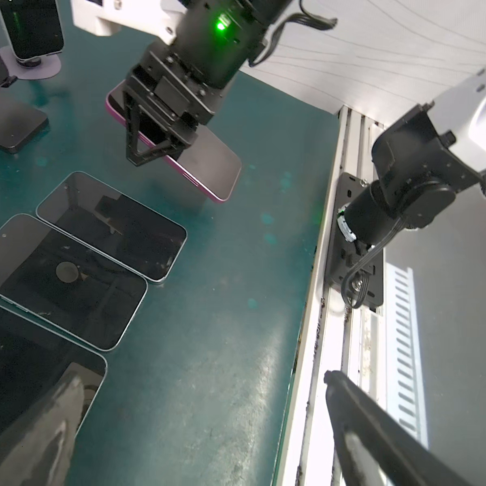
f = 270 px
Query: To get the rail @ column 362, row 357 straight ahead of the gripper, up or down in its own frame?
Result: down
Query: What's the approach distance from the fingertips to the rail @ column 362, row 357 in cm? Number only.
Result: 13.4
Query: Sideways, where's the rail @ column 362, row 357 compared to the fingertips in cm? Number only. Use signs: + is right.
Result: 16.8
